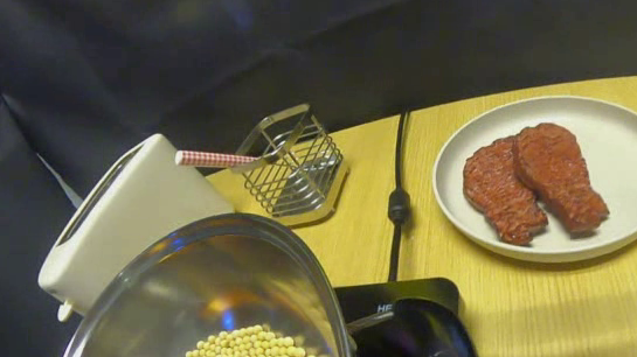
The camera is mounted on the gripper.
- depth to the point at (611, 320) (millimetres): 157
- distance from camera to the point at (196, 203) (millimetres): 447
- farther one between the point at (427, 39) and the point at (221, 174): point at (221, 174)
- distance between the point at (382, 6) and the point at (524, 301) (millimetres): 403
- front-most of the point at (524, 301), the point at (382, 6): point at (524, 301)
- range the point at (499, 291) to the point at (196, 203) (millimetres): 359
